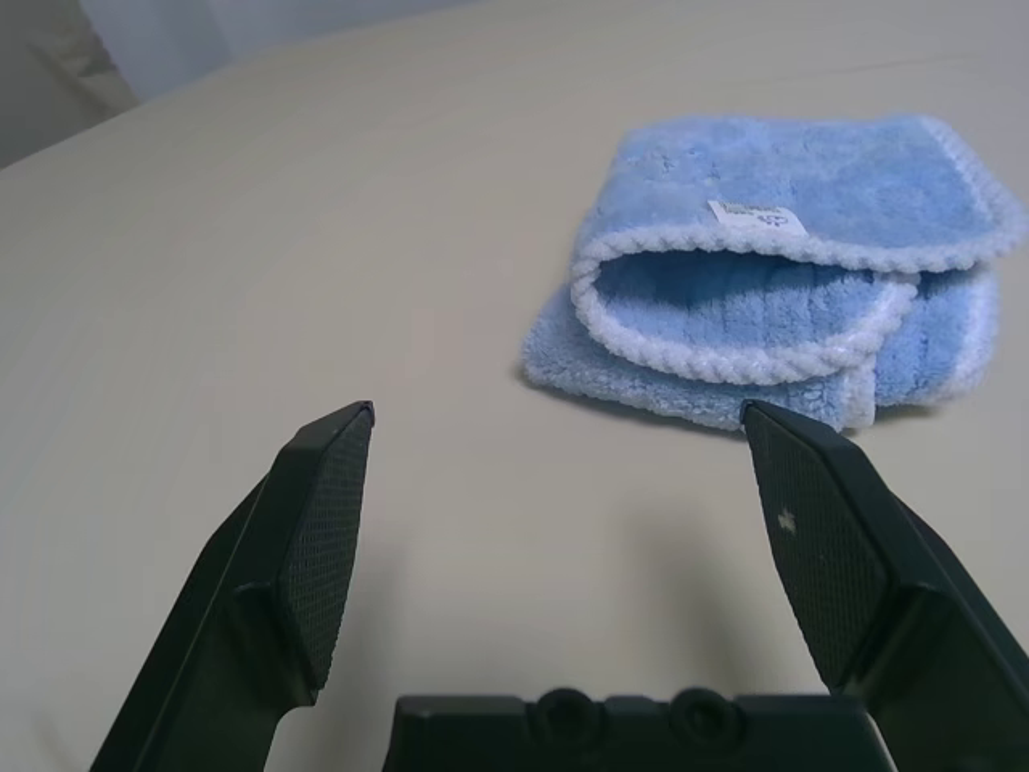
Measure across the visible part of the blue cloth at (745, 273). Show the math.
Physical size ~ 11.8 cm
Edge pixels: (569, 273), (991, 273)
Apparent size = 991 - 569 = 422 px
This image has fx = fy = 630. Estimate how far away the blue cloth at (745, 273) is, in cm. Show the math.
Depth = focal length * physical size / apparent size = 630 * 11.8 / 422 = 17.6 cm
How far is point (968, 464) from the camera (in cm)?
17.6
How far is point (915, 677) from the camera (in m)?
0.079
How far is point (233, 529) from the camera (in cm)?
8.5
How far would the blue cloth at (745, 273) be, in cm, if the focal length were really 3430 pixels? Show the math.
Depth = focal length * physical size / apparent size = 3430 * 11.8 / 422 = 95.9 cm
